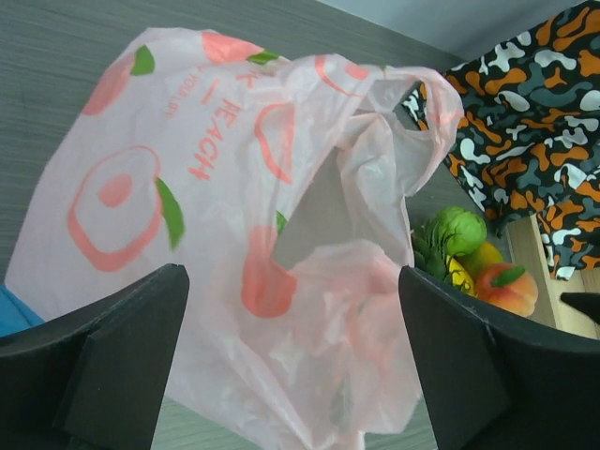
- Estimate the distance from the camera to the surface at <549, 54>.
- 52.8 cm
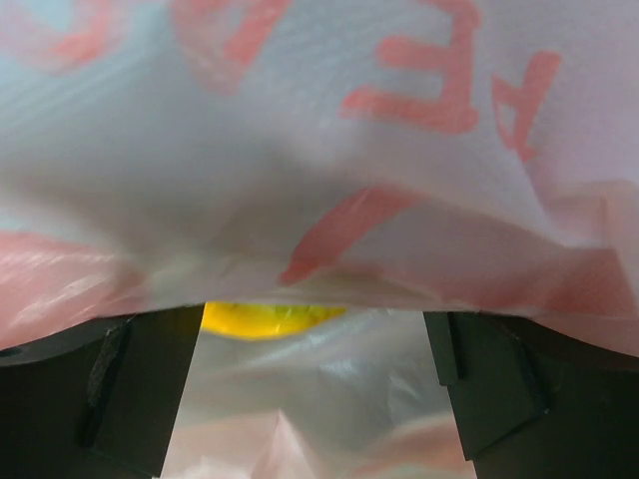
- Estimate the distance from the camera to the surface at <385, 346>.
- 20.2 cm
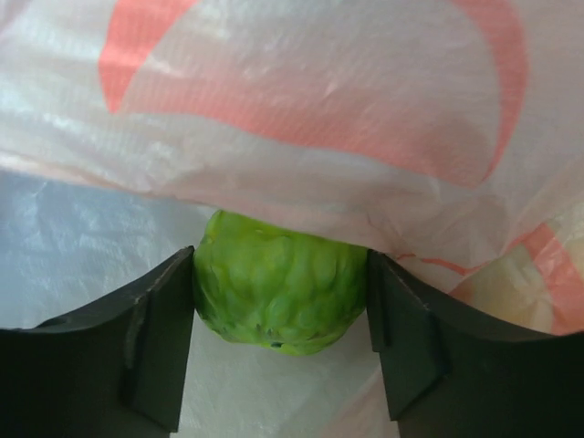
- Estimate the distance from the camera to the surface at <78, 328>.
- 6.6 cm
